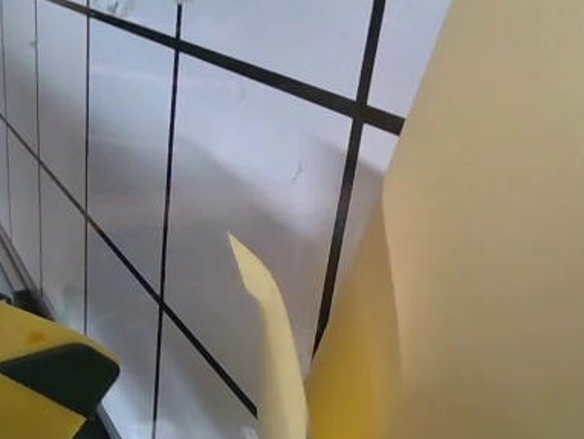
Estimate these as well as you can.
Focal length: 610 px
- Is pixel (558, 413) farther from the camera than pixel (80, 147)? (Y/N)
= N
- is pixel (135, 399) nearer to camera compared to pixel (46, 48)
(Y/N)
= Y
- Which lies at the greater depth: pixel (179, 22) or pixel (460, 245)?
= pixel (179, 22)
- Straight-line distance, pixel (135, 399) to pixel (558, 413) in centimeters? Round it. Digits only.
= 24
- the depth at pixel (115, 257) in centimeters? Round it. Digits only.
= 29
